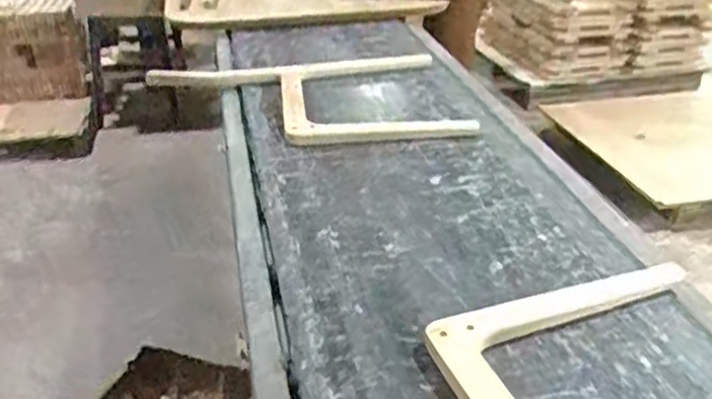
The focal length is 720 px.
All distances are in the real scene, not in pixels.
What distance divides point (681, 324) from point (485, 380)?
0.329 m

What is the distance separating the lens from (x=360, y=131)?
1.697m

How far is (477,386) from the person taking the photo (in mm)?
904

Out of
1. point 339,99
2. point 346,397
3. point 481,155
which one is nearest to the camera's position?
point 346,397

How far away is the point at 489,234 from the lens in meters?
1.276

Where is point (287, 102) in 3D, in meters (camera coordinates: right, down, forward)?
(-0.164, -0.231, 1.718)

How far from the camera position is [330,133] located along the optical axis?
65.39 inches

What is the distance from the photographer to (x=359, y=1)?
9.439ft

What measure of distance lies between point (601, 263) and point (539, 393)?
336 mm

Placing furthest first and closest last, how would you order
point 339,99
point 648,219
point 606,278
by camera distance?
point 648,219, point 339,99, point 606,278

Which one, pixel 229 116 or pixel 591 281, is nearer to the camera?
pixel 591 281

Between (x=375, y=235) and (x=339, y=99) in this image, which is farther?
(x=339, y=99)

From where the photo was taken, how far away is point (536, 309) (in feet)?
3.426

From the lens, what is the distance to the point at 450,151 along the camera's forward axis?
157.8 centimetres

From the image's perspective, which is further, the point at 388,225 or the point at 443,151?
the point at 443,151

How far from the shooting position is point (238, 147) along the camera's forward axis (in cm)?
156.8

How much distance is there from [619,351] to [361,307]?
0.369 m

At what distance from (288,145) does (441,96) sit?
503mm

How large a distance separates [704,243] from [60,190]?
6.999 ft

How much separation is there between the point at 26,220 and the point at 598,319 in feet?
6.210

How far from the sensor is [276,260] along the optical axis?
121.2cm

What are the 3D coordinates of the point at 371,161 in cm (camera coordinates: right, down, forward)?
(3.4, -8.2, 155.2)

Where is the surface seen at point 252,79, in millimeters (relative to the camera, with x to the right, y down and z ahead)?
(-280, -324, 1939)
